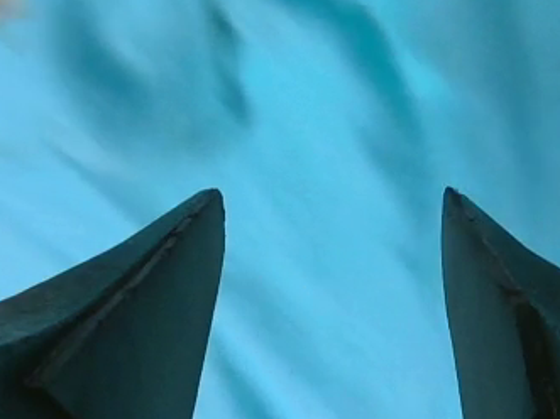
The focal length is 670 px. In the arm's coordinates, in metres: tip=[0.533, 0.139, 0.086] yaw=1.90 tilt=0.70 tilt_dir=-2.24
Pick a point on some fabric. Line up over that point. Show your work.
Fabric: pixel (312, 4)
Where the gripper would land: (413, 136)
Gap right in the image: about -0.032 m
Gap up in the image: about 0.037 m
Image right, in the arm's axes = (cos(yaw), sin(yaw)) = (cos(1.90), sin(1.90)) = (-0.323, 0.946)
Image up, in the arm's axes = (-sin(yaw), cos(yaw)) = (-0.946, -0.323)
Move = gap right * image right + gap up * image up = -0.032 * (-0.323, 0.946) + 0.037 * (-0.946, -0.323) = (-0.025, -0.042) m
Target = tip + move = (0.533, 0.139) + (-0.025, -0.042) = (0.508, 0.097) m
Length of the move = sqrt((-0.025)^2 + (-0.042)^2) = 0.049 m
Lined up to begin with (within 0.02 m)? 0.049 >= 0.02, so no
